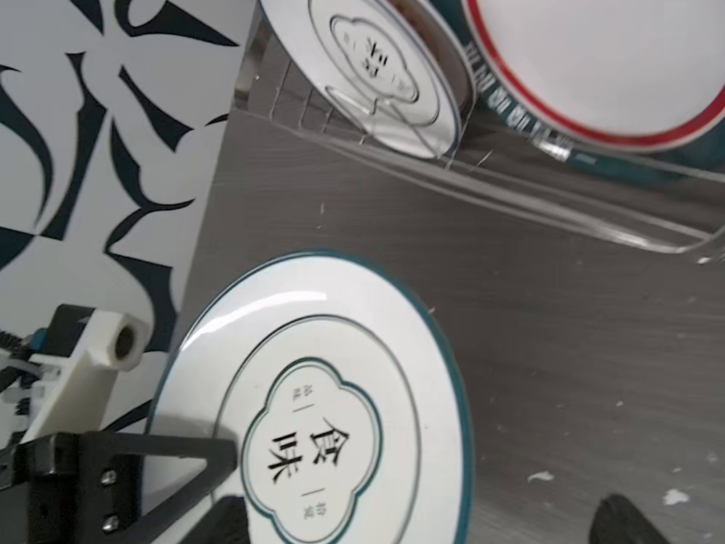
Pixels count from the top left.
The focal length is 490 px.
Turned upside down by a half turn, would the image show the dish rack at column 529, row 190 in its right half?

no

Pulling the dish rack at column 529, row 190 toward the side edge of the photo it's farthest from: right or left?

left

